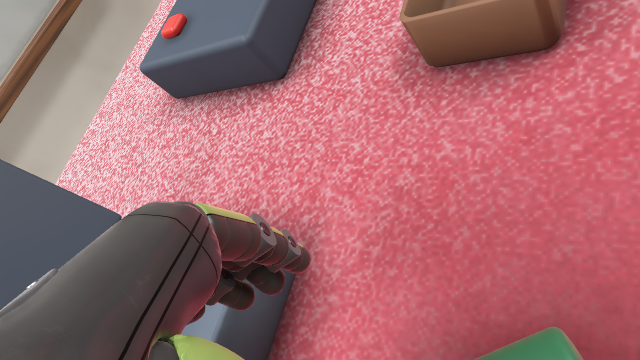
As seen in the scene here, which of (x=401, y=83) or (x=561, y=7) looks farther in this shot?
(x=401, y=83)

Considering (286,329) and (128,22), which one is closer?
(286,329)

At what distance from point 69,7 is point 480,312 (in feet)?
6.750

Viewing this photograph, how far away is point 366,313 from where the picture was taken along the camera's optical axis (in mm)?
268

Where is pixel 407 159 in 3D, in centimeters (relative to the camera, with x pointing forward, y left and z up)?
(30.6, -5.8, 1.4)

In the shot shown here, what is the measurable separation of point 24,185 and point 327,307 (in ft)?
0.784

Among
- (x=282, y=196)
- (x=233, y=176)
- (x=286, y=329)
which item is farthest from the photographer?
(x=233, y=176)

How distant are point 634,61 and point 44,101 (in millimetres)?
2160

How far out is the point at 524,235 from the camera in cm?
23.8

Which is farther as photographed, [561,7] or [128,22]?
[128,22]

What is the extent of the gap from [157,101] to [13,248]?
290 mm

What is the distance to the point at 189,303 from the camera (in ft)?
0.362

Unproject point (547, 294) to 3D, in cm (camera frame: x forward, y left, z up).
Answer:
(21.9, -10.8, -5.4)

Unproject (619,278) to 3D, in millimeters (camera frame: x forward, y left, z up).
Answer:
(205, -134, -44)

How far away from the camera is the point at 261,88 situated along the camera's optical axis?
454 mm

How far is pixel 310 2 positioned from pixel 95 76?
194.9 cm

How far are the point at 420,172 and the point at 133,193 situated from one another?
33.5cm

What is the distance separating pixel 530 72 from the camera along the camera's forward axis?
28.5 centimetres

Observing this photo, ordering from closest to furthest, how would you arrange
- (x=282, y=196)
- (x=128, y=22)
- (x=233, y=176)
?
(x=282, y=196) < (x=233, y=176) < (x=128, y=22)

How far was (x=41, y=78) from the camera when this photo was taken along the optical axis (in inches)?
75.74

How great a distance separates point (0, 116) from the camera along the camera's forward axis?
1639mm

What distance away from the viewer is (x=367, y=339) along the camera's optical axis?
0.853ft

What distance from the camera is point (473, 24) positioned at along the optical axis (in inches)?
11.11
